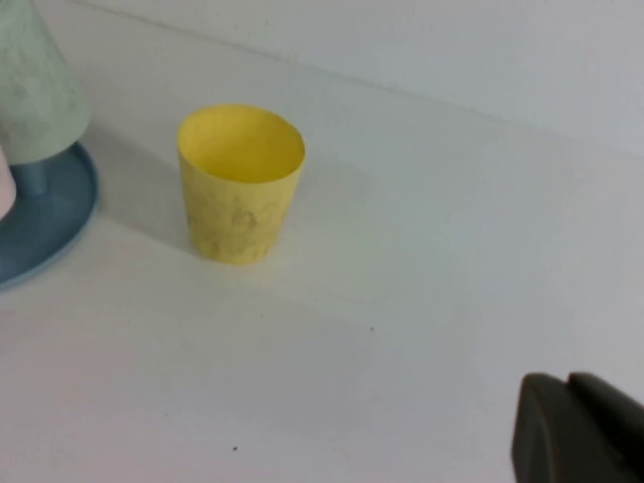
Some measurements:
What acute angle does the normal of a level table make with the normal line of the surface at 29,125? ~81°.
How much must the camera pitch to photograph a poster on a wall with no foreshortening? ~46°.
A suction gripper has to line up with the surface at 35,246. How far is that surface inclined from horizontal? ~1°.
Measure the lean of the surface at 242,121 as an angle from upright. ~12°.
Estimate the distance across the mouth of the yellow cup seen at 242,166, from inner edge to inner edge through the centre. ~7.1 cm.
